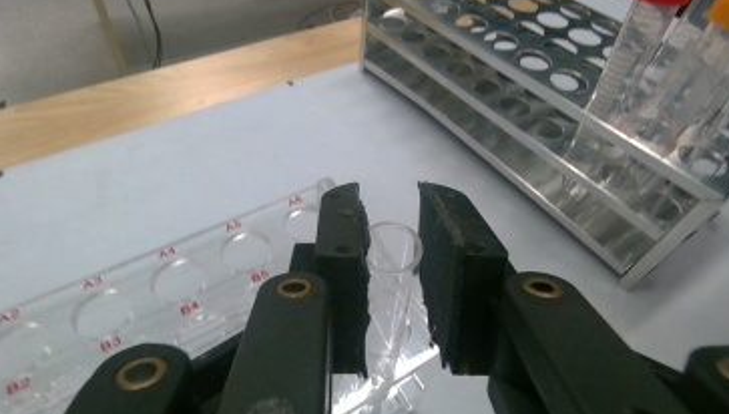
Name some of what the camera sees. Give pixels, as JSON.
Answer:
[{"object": "clear plastic rack", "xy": [119, 316]}]

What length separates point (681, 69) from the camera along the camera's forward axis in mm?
217

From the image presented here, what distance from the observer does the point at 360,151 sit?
29.2 cm

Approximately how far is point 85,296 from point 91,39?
1976 millimetres

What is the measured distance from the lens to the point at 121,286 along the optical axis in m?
0.136

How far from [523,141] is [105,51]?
72.80 inches

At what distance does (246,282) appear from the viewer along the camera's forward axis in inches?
5.52

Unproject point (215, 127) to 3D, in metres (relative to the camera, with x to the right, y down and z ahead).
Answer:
(-0.103, -0.055, 0.297)

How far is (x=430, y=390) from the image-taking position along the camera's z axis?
0.192m

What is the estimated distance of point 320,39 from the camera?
427mm

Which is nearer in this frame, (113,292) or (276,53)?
(113,292)

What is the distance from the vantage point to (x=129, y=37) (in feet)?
5.459

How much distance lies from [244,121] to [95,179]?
0.332 feet

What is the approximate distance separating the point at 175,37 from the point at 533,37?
1.790m

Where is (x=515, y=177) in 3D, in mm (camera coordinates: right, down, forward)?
(90, -17, 266)

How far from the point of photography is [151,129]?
0.955 feet

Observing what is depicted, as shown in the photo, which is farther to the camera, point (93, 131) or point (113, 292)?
point (93, 131)

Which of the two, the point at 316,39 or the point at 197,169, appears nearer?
the point at 197,169
